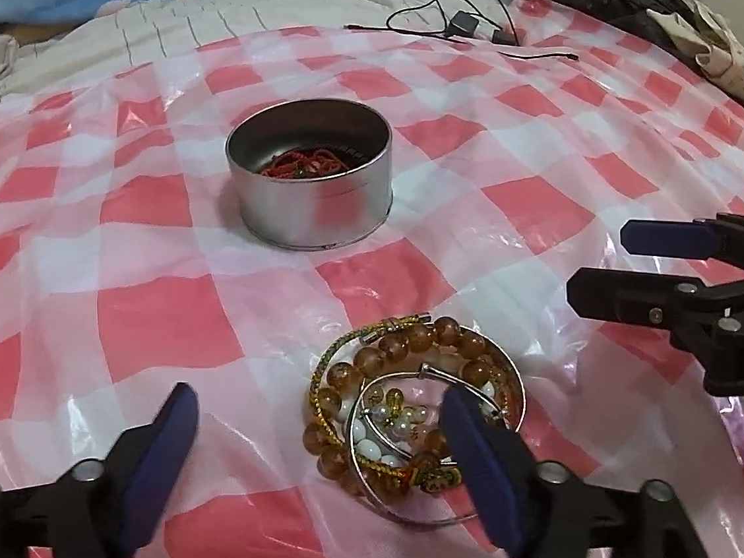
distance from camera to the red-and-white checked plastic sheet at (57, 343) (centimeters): 14.7
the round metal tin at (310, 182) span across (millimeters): 86
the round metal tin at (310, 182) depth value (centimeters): 19.7
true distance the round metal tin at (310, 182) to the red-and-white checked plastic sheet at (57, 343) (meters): 0.141
